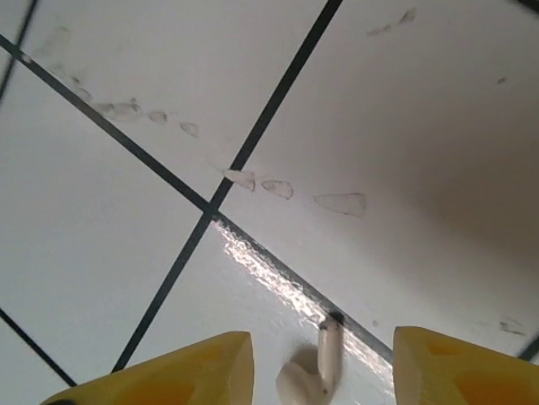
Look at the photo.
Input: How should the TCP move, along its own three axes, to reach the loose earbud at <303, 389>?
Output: Left: 0.5 centimetres; down: 4.5 centimetres; forward: 2.8 centimetres
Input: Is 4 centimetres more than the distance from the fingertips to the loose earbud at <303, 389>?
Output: No
